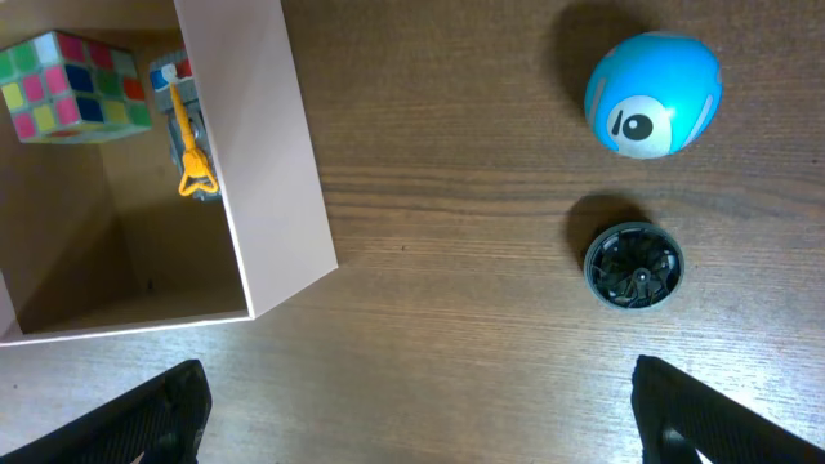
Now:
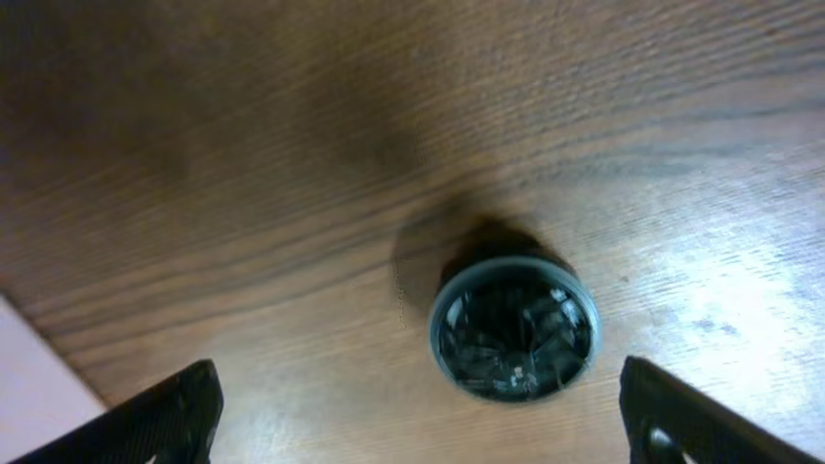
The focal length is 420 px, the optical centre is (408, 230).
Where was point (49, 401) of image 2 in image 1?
[320, 225]
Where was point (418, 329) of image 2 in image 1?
[565, 257]
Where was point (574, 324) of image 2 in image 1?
[670, 270]
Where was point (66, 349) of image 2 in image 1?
[329, 201]
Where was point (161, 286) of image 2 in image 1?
[420, 182]
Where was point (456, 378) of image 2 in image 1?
[593, 280]
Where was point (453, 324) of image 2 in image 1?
[605, 249]
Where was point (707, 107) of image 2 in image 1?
[772, 187]
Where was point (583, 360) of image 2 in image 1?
[669, 291]
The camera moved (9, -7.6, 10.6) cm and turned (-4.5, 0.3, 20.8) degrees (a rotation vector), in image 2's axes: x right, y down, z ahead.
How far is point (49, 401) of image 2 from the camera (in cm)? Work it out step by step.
In image 1: (320, 225)
Lens distortion: small
Corrected for the turn = (320, 225) rotated by (4.5, -0.3, -20.8) degrees = (316, 225)
Disparity in x = 316 − 49 = 267 px
Pixels from centre = 316 − 408 = -92 px
Depth = (focal length × move right − pixels from centre × move ahead) ÷ disparity = (420 × 9 − (-92) × 10.6) ÷ 267 = (3780 − (-975.2)) ÷ 267 = 4755.2 ÷ 267 = 17.8 cm
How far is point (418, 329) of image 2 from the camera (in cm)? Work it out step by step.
In image 1: (565, 257)
Lens distortion: small
Corrected for the turn = (565, 257) rotated by (4.5, -0.3, -20.8) degrees = (556, 168)
Disparity in y = 168 − 329 = -161 px
Pixels from centre = 168 − 230 = -62 px
Depth = (focal length × move down − pixels from centre × move ahead) ÷ disparity = (420 × (-7.6) − (-62) × 10.6) ÷ (-161) = (-3192 − (-657.2)) ÷ (-161) = -2534.8 ÷ (-161) = 15.7 cm
